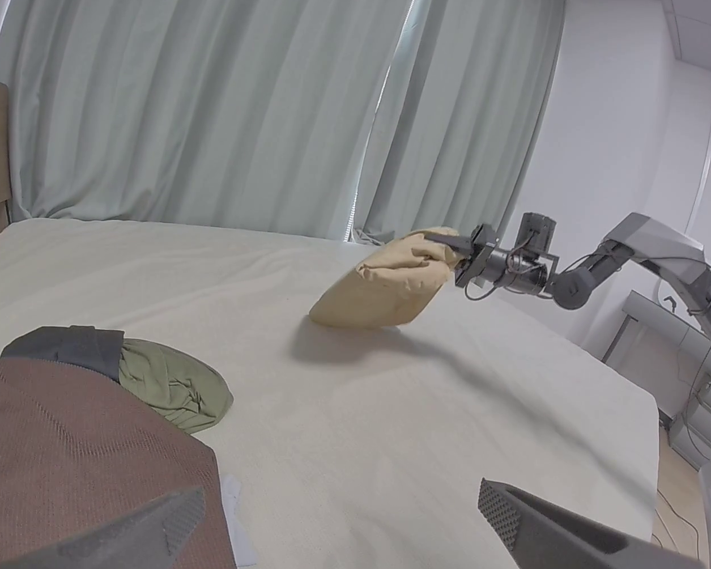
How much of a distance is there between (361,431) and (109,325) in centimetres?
38.1

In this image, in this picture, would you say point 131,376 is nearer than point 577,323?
Yes

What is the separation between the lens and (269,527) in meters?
0.18

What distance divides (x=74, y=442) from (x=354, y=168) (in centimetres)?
141.8

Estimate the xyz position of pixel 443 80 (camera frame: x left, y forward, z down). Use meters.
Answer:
(-0.459, 1.384, -1.071)

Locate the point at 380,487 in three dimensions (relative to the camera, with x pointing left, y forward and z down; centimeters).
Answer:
(-2.9, 24.8, 19.9)

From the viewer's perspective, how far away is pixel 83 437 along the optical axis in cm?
14.8

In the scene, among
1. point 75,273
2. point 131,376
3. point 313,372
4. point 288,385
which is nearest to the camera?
point 131,376

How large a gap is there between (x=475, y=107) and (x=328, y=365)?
5.967 ft

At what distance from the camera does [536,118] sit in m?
1.88

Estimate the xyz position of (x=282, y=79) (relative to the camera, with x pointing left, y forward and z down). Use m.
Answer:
(0.266, 1.036, -0.812)

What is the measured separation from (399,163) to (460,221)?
0.67m

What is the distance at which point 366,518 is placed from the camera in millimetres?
211

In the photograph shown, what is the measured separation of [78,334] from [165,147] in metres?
0.95

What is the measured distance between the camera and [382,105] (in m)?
1.31

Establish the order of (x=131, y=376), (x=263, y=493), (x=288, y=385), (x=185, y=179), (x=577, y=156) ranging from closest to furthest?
1. (x=263, y=493)
2. (x=131, y=376)
3. (x=288, y=385)
4. (x=185, y=179)
5. (x=577, y=156)

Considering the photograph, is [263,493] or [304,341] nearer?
[263,493]

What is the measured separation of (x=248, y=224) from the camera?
1.23 meters

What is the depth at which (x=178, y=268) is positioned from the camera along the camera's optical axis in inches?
23.72

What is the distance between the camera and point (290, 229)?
1.34 metres

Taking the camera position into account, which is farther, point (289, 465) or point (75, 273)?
point (75, 273)

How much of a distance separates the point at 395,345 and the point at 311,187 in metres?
0.98

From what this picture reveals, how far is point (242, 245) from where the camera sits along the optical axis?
3.033 ft
